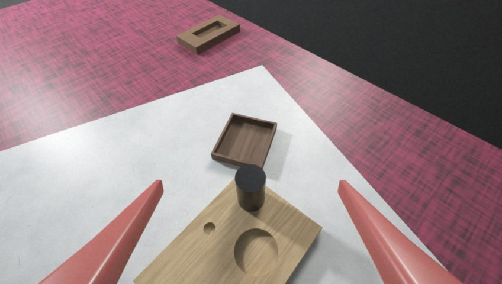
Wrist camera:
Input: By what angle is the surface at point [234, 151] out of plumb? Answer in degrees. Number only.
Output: 90
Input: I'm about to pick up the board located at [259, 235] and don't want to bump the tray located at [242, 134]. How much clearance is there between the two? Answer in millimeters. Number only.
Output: 8
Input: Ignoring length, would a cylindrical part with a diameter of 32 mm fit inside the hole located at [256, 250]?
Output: yes
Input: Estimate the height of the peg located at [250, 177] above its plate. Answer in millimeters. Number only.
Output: 49
